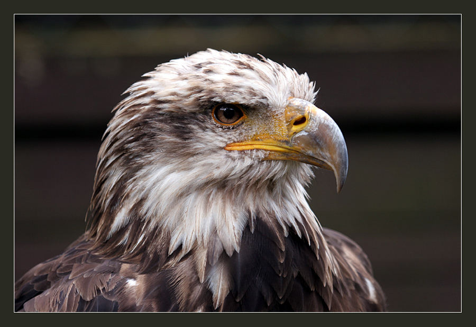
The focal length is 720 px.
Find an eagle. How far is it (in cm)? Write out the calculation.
Pixel: (210, 202)
Edges: (14, 292), (345, 144)
Apparent span = √((345 - 14)² + (292 - 144)²) = 363 px
Physical span ≈ 23.0 cm
Distance = focal length × physical span / apparent span = 720 × 23.0 / 363 = 45.6 cm
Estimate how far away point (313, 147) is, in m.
0.444
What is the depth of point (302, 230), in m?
0.475
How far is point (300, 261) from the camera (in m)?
0.470
